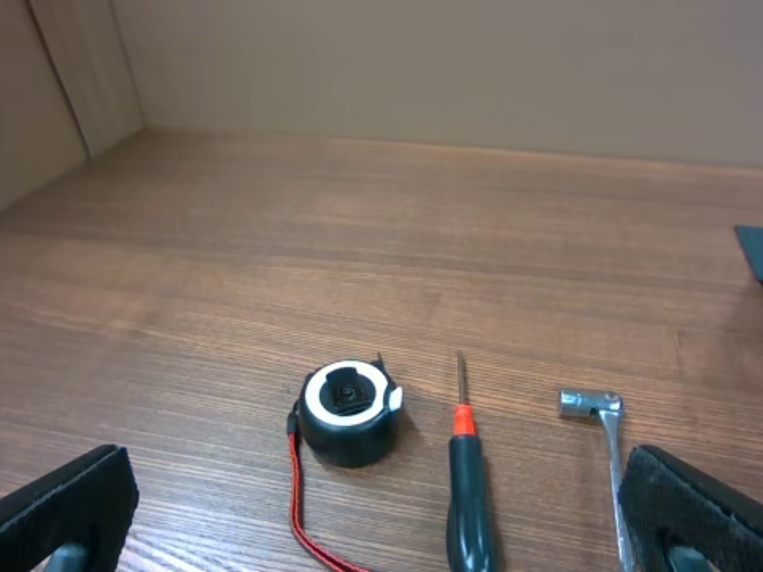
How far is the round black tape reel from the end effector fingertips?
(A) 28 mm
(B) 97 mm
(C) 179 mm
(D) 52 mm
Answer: (C) 179 mm
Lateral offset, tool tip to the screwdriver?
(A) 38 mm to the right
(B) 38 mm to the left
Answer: (A) 38 mm to the right
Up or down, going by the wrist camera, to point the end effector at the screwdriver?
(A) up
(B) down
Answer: (B) down
